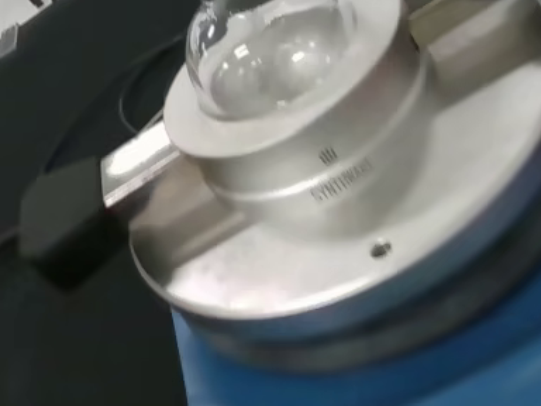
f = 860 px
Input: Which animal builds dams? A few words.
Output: The beaver
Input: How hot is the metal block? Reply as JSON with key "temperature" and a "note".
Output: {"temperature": null, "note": "Can't tell from the photo"}
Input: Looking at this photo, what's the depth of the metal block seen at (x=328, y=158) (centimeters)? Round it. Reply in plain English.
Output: That's 23 cm.
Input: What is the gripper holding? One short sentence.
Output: No gripper can be clearly seen, so I can't see it holding anything.
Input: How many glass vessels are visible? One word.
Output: One
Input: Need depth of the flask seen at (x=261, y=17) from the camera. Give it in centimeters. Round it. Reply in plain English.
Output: Looks like 23 cm.
